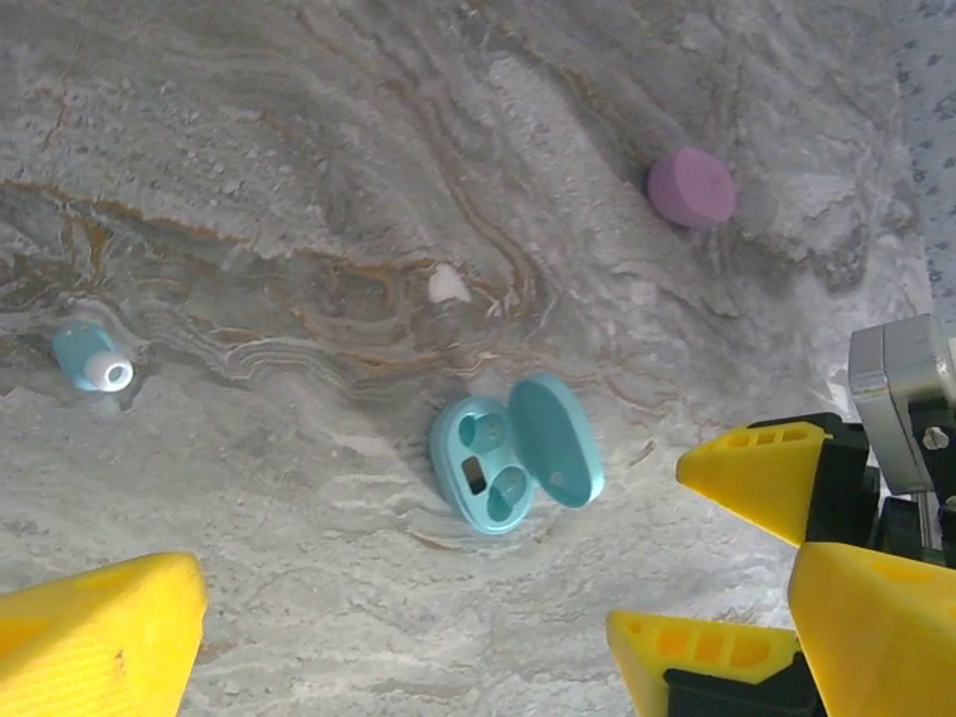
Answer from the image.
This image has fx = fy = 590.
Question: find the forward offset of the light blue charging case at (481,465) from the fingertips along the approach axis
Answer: Looks like 13.3cm.

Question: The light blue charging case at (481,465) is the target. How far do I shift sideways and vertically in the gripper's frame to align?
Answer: It's 0.4cm left and 7.4cm down in the gripper's frame.

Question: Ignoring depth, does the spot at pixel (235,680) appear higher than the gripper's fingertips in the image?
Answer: No.

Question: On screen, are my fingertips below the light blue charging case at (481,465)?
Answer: Yes.

